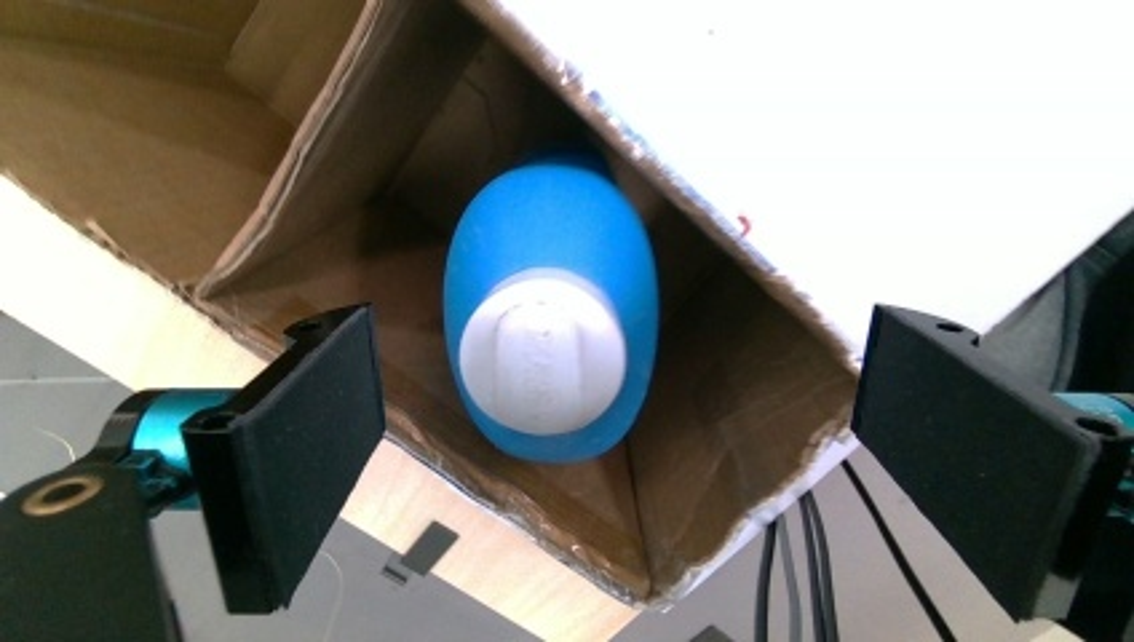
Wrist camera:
To pick up the white cap at [541, 341], how wide is it across? (Unit: meters) Digits only.
0.033
In this picture, how far from the camera is the white cap at [541, 341]? (Unit: meters) Digits only.
0.108
